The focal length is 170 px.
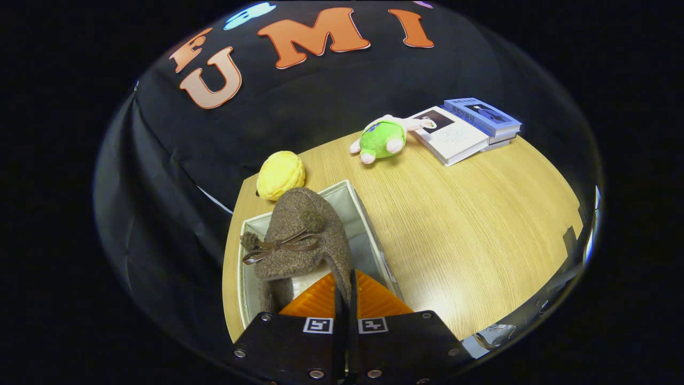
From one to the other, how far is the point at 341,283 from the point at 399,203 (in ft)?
0.98

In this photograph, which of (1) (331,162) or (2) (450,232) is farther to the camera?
(1) (331,162)

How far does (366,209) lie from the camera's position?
1.303 ft

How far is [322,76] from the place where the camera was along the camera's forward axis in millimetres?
487

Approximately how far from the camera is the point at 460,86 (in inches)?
20.81

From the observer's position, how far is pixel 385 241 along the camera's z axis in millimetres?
331

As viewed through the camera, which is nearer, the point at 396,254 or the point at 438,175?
the point at 396,254

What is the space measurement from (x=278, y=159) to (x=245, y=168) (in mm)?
424

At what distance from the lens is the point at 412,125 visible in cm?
40.2

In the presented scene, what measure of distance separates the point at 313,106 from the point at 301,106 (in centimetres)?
4.9

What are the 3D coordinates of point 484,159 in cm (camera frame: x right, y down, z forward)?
(40.0, -13.4, 37.7)

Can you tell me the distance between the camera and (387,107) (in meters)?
0.63

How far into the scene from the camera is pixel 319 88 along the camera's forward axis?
52.8 cm

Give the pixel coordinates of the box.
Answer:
(359,206)

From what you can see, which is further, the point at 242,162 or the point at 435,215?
the point at 242,162

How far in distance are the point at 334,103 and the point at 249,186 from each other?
1.689ft

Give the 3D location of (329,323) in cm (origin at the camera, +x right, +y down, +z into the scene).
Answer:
(-0.8, 6.8, 6.4)

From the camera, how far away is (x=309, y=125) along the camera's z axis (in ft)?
2.15
